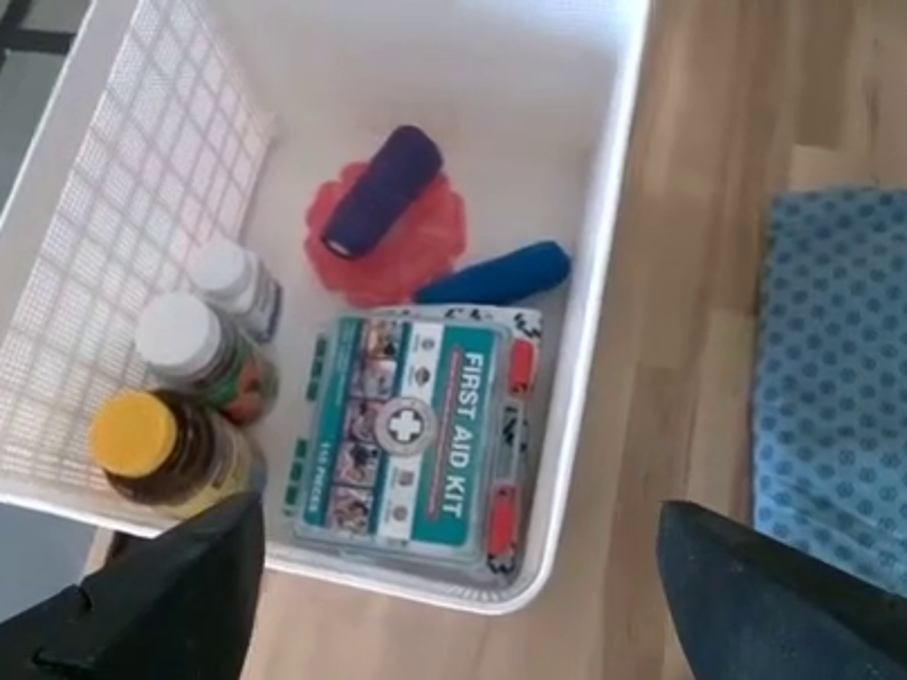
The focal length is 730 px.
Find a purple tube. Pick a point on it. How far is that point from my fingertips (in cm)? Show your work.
Where the fingertips would meet: at (474, 537), depth ~ 11.0 cm
Purple tube: at (391, 173), depth ~ 52.2 cm
Ahead = object depth - fingertip depth = 52.2 - 11.0 = 41.2 cm
Right of the fingertips ~ -2.1 cm
Down from the fingertips ~ -18.9 cm
Distance = sqrt(ahead**2 + right**2 + down**2) = sqrt(41.2**2 + (-2.1)**2 + (-18.9)**2) = 45.4 cm
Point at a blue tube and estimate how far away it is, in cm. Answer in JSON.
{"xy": [495, 274], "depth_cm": 51.0}
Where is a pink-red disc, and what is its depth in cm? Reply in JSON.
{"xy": [427, 234], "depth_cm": 53.4}
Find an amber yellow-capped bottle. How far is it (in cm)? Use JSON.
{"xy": [153, 438], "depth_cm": 40.6}
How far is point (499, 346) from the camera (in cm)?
43.3
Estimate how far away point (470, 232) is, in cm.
55.4
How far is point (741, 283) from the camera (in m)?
0.52
